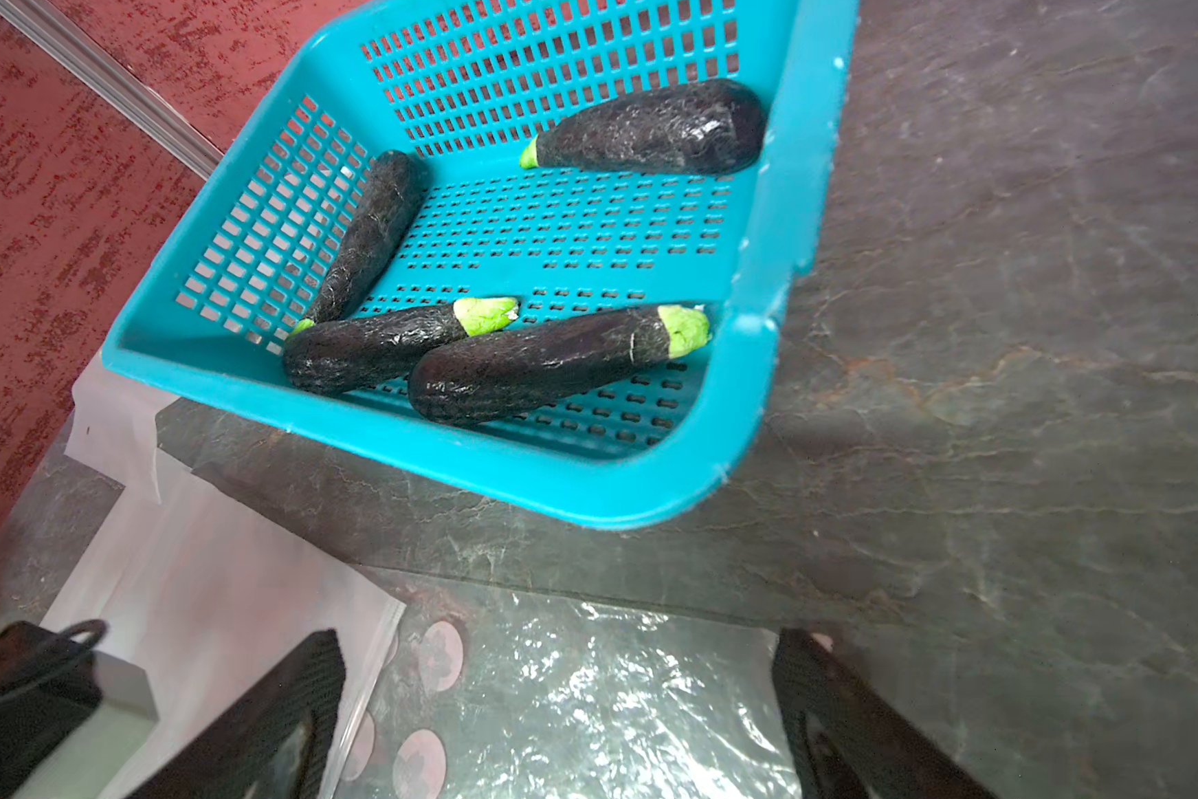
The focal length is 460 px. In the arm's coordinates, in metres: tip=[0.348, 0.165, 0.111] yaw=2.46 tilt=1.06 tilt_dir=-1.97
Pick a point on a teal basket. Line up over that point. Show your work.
Teal basket: pixel (434, 75)
Where the gripper would land: (674, 674)
Error right in the image: about -0.106 m
Error up in the image: about 0.331 m
Image right, in the arm's axes = (cos(yaw), sin(yaw)) = (cos(2.46), sin(2.46)) = (-0.777, 0.630)
Image up, in the arm's axes = (-sin(yaw), cos(yaw)) = (-0.630, -0.777)
Move = error right * image right + error up * image up = -0.106 * (-0.777, 0.630) + 0.331 * (-0.630, -0.777) = (-0.126, -0.324) m
New position = tip + move = (0.348, 0.165) + (-0.126, -0.324) = (0.222, -0.159) m
Length of the move = sqrt((-0.126)^2 + (-0.324)^2) = 0.348 m
Lined up to begin with (within 0.02 m)? 0.348 >= 0.02, so no
